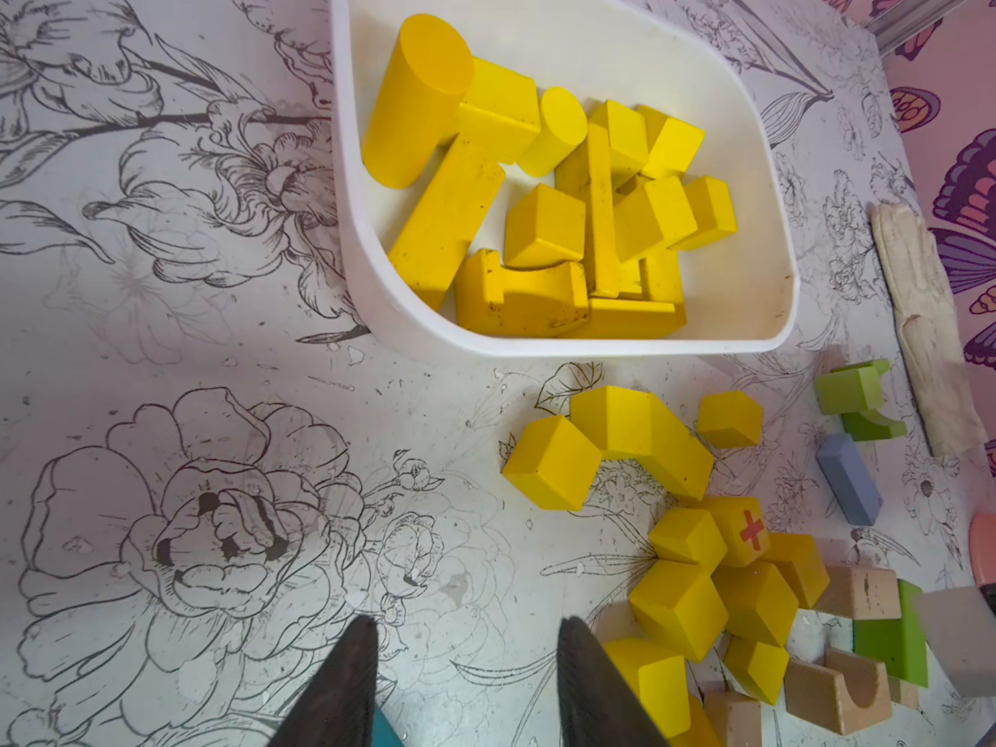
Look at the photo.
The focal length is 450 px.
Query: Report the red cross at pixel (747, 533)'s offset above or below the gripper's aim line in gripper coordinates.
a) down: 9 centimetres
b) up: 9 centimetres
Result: a
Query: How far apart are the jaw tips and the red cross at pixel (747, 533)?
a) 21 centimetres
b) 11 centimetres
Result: a
